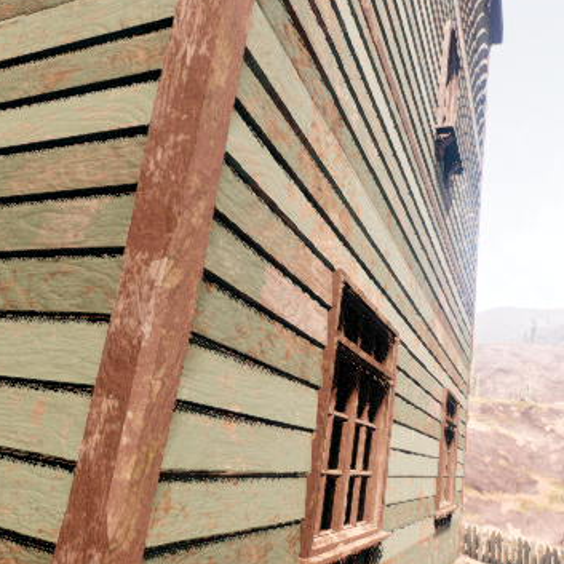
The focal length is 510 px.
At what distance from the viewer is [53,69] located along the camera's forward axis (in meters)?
2.12

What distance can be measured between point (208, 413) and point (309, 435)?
902 millimetres

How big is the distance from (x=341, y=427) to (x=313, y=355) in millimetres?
835

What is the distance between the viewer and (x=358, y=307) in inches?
127

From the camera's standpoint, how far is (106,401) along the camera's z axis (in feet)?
4.65

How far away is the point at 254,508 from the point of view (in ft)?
6.47

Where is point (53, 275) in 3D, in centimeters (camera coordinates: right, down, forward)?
(-74, -1, 172)

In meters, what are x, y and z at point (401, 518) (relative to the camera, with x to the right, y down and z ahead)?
(1.04, 2.05, 4.20)

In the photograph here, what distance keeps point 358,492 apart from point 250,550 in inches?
60.9

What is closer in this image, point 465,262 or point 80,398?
point 80,398

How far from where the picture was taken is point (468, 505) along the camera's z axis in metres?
21.8

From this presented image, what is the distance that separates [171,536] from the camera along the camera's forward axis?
1516mm

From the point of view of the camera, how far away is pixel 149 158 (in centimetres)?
167

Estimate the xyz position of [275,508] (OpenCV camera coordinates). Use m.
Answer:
(-0.02, 0.98, 2.13)

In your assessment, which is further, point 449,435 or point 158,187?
point 449,435

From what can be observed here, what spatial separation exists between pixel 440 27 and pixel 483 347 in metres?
66.6

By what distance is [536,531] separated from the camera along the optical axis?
63.1 feet

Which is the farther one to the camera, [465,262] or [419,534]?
[465,262]

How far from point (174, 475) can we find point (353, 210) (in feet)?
6.38

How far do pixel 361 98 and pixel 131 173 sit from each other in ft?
6.31

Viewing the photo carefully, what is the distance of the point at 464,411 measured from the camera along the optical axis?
8.12 metres

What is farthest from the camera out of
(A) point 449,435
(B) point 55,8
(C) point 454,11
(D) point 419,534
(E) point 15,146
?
(A) point 449,435

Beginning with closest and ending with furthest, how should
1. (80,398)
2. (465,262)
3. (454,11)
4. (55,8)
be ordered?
1. (80,398)
2. (55,8)
3. (454,11)
4. (465,262)
